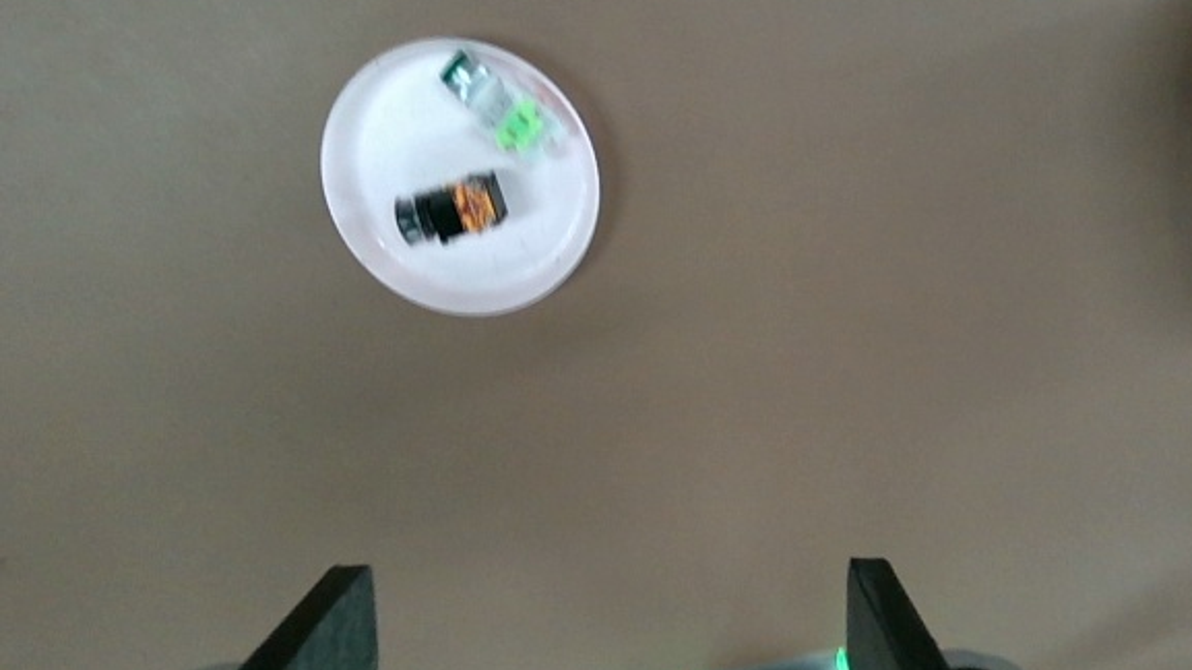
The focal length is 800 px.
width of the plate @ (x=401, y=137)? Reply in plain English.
Approximately 188 mm.

